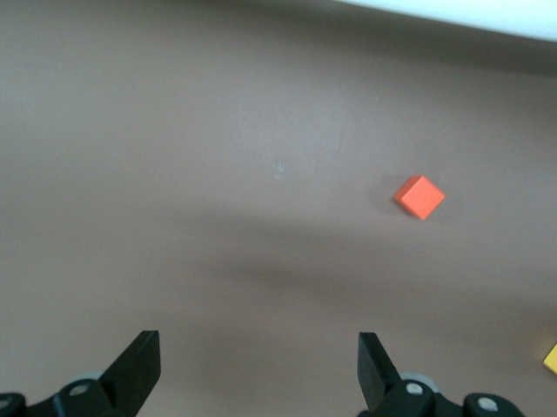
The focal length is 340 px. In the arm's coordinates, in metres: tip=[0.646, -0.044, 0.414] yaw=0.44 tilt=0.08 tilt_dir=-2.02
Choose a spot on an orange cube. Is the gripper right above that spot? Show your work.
Orange cube: at (419, 195)
Where the gripper would land: (291, 213)
Offset right in the image ≈ 0.199 m
Offset up in the image ≈ 0.032 m
Image right, in the arm's axes = (cos(yaw), sin(yaw)) = (cos(0.44), sin(0.44)) = (0.905, 0.426)
Image up, in the arm's axes = (-sin(yaw), cos(yaw)) = (-0.426, 0.905)
Move = offset right × image right + offset up × image up = 0.199 × (0.905, 0.426) + 0.032 × (-0.426, 0.905) = (0.166, 0.114) m
New position = tip + move = (0.646, -0.044) + (0.166, 0.114) = (0.812, 0.070) m
Length of the move = √(0.166² + 0.114²) = 0.201 m
Lined up (within 0.02 m)? 0.201 ≥ 0.02, so no
